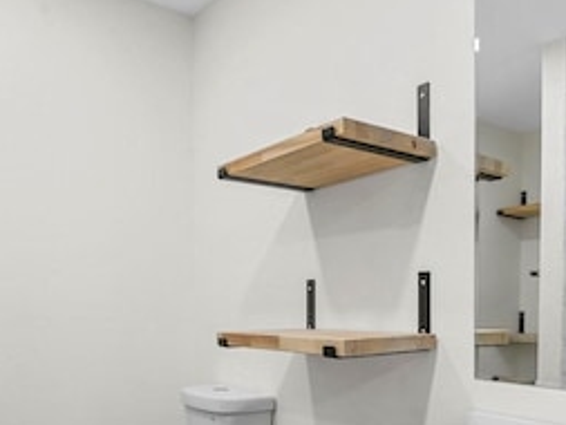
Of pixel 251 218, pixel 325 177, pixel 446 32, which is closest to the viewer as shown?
pixel 446 32

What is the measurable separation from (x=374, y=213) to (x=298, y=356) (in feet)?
1.89

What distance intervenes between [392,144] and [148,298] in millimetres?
1501

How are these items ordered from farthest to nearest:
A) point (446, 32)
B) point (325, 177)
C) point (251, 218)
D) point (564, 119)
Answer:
point (251, 218)
point (325, 177)
point (446, 32)
point (564, 119)

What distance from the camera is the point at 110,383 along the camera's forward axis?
2495 mm

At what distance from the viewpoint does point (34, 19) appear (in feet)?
8.47

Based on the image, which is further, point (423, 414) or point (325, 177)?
point (325, 177)

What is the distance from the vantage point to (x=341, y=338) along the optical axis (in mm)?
1466

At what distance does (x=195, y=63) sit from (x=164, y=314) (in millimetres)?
1100

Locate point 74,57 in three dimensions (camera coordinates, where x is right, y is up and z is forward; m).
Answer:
(-0.76, 0.57, 2.64)

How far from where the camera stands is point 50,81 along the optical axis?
2.57 meters

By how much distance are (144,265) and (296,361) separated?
919 mm

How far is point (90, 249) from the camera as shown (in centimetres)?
255

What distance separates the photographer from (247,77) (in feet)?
8.13

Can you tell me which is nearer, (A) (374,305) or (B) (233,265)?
(A) (374,305)

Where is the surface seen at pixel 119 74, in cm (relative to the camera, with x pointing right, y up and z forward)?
(-62, 53, 272)

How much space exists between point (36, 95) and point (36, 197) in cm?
38

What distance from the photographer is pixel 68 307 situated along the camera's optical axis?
8.10 ft

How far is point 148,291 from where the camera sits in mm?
2645

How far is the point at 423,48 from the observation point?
1.65 meters

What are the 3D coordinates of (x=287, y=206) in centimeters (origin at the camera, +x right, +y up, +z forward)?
(3, 1, 217)

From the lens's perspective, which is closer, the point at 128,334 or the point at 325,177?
the point at 325,177

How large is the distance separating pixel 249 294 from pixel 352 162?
2.80ft
